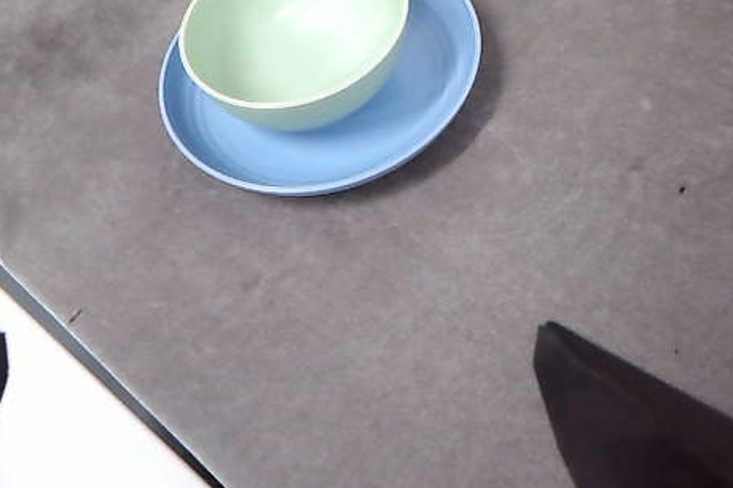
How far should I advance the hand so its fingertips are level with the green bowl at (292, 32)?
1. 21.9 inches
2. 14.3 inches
2
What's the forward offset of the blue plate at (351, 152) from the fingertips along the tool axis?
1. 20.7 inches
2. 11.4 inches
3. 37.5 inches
2
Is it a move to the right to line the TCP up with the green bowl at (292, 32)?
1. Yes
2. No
1
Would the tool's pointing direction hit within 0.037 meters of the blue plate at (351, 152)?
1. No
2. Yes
1
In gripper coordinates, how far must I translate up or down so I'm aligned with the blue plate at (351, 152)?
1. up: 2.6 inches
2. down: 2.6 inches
2
